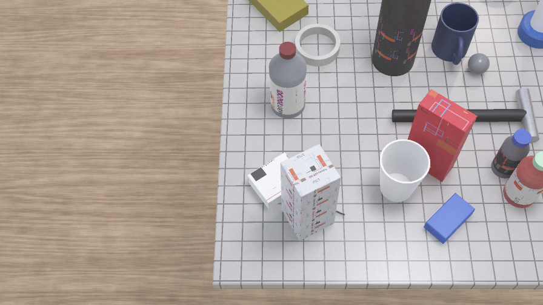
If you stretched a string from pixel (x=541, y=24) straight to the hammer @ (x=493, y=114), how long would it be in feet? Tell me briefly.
~0.7 ft
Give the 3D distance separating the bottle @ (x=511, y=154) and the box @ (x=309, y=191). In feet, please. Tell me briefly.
approx 1.3 ft
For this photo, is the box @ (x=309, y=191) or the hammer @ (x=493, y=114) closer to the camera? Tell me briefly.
Going with the box.
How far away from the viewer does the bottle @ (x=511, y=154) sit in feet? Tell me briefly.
It's roughly 3.8 ft from the lens.
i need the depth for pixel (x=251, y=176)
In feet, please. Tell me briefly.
Around 4.0 ft.
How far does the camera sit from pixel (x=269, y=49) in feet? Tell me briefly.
The depth is 4.6 ft.
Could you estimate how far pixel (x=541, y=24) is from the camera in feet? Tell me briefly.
Around 4.4 ft.
